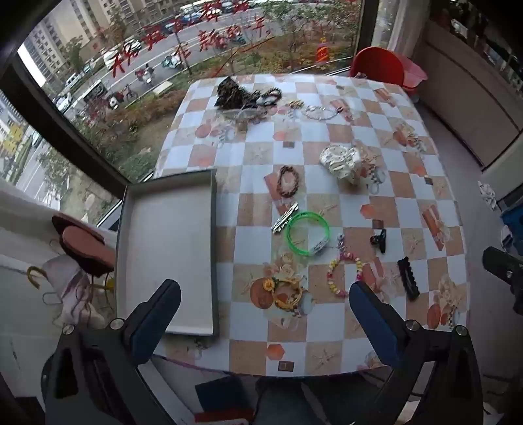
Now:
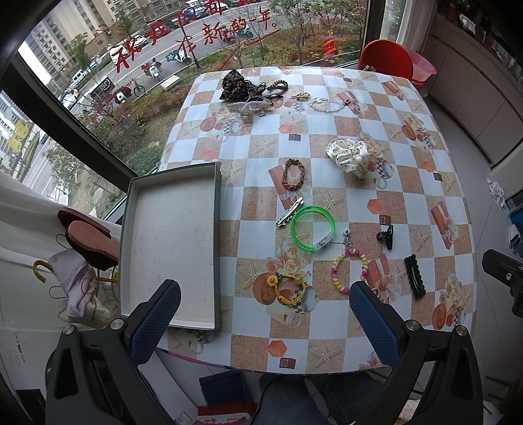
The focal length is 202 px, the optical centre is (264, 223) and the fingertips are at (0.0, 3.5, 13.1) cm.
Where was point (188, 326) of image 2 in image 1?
[186, 331]
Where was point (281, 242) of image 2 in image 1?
[277, 247]
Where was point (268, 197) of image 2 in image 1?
[263, 203]
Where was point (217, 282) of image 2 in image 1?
[214, 287]
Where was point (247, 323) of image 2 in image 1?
[245, 328]
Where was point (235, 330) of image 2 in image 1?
[233, 335]
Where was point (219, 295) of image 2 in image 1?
[217, 300]
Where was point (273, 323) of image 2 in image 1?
[271, 327]
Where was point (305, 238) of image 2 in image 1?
[300, 243]
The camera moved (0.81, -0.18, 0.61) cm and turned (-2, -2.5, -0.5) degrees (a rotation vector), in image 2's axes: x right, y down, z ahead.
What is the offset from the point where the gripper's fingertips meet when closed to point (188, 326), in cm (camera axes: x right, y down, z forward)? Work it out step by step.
In image 1: (186, 331)
Lens distortion: too large to triangulate
Depth by eye ~ 29.1 cm
Right of the camera ~ -12.7 cm
Down from the camera ~ 17.2 cm
From the fingertips = (right, down, depth) - fingertips = (-12.7, 17.2, 29.1) - (0.0, 3.5, 13.1) = (-12.7, 13.7, 16.0) cm
Is that point where the fingertips would close? no
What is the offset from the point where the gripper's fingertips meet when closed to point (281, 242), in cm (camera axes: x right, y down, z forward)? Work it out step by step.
In image 1: (277, 247)
Lens distortion: small
Corrected for the turn = (277, 247) rotated by (2, 2.5, 0.5) degrees = (286, 240)
Shift in x = 286 - 281 = 5 px, too small to triangulate
Depth by eye ~ 33.9 cm
Right of the camera ~ 3.0 cm
Down from the camera ~ 3.1 cm
From the fingertips = (right, down, depth) - fingertips = (3.0, 3.1, 33.9) - (0.0, 3.5, 13.1) = (3.0, -0.4, 20.8) cm
Is that point where the fingertips would close? no
